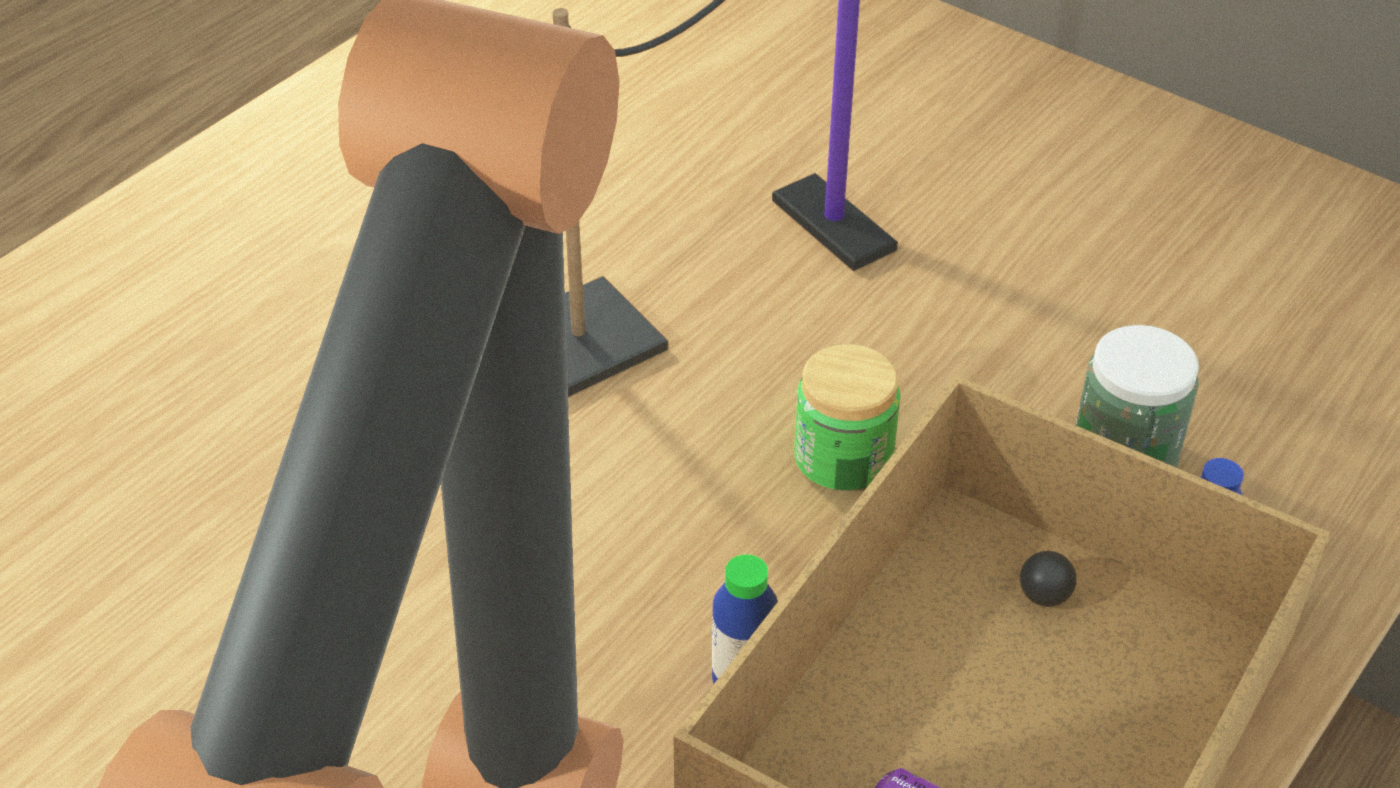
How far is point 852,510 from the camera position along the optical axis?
1351 millimetres

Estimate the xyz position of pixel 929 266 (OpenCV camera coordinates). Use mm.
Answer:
(212, -118, 1727)

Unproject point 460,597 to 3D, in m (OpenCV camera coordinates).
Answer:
(-0.129, 0.109, 1.005)

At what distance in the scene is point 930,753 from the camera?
1342 millimetres

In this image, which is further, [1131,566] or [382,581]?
[1131,566]

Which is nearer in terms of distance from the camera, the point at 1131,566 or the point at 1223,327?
the point at 1131,566

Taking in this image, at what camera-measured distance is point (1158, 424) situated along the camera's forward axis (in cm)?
146.3

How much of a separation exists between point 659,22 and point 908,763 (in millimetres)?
966

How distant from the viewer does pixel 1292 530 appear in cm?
134.8

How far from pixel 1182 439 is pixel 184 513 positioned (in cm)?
80.4

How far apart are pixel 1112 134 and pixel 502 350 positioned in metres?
1.144

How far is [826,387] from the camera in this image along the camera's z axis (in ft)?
4.841

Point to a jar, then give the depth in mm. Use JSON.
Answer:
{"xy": [1141, 391], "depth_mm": 1446}

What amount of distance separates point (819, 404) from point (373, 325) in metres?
0.726

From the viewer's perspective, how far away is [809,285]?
5.603 feet

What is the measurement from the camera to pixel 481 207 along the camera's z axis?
0.792 m

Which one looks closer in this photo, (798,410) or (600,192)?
(798,410)

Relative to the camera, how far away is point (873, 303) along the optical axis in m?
1.691
